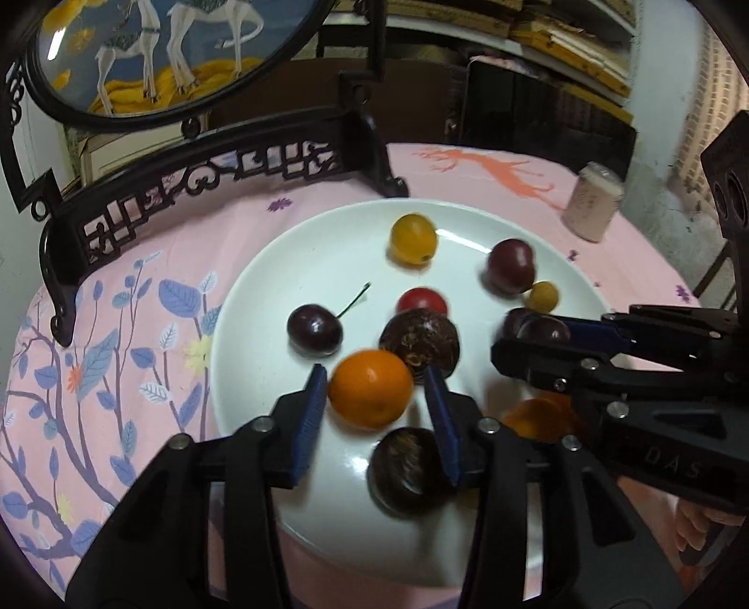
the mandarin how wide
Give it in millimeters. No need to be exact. Roughly 35 millimetres.
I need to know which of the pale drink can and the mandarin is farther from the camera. The pale drink can.
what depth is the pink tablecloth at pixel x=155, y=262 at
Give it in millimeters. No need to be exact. Roughly 202 millimetres.
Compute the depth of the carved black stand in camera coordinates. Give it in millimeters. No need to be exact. Roughly 201 millimetres.
